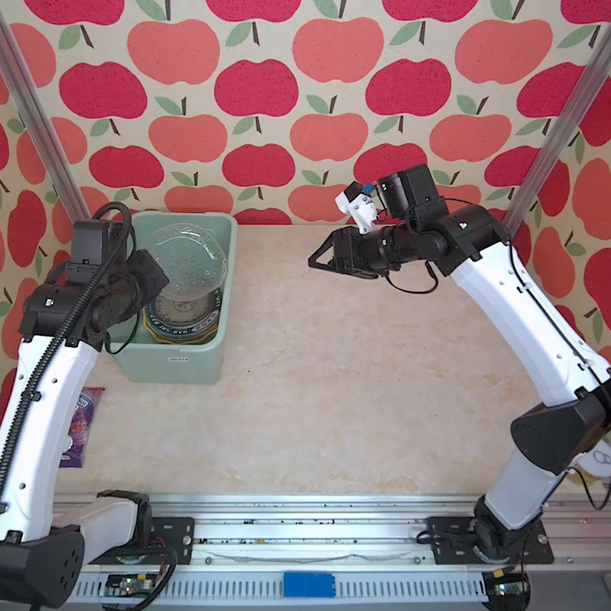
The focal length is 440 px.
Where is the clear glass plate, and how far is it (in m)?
(269, 294), 1.095 m
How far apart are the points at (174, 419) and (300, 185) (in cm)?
65.7
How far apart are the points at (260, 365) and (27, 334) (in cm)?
59.0
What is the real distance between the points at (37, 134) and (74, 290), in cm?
71.0
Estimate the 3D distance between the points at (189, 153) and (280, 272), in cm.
37.6
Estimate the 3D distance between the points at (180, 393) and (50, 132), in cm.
67.3
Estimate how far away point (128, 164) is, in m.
1.100
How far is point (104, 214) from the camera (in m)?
0.596
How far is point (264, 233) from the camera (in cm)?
123.1
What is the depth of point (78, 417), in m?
0.872
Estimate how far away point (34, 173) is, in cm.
97.1
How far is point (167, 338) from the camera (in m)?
0.978
